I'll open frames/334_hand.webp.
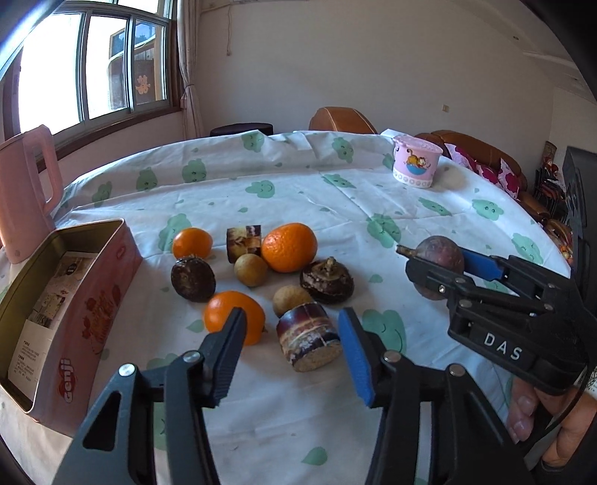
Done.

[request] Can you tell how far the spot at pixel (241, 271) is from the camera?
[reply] Its depth is about 0.173m.
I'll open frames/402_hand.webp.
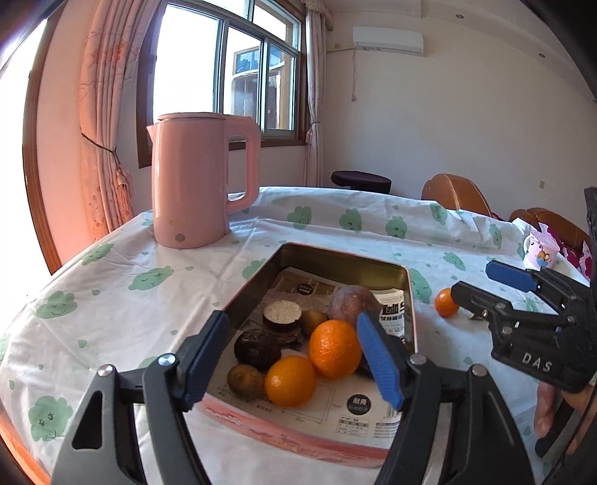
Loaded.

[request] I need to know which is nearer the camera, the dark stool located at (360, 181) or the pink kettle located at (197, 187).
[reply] The pink kettle is closer.
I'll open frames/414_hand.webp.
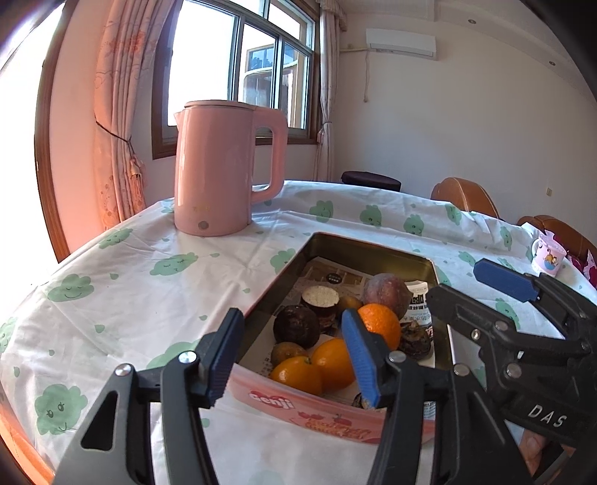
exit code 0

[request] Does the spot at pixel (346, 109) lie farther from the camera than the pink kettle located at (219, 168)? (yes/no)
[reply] Yes
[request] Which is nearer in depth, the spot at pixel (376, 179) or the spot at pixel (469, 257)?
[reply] The nearer one is the spot at pixel (469, 257).
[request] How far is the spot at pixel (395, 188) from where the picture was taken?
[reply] 1.905m from the camera.
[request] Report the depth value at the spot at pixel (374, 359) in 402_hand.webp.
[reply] It's 0.089m away.
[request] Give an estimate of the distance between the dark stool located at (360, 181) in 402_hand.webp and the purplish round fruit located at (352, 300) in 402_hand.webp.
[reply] It comes to 1.965m.
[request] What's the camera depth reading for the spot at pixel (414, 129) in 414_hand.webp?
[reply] Around 1.910m.
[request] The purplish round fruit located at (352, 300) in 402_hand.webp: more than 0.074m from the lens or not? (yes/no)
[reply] Yes
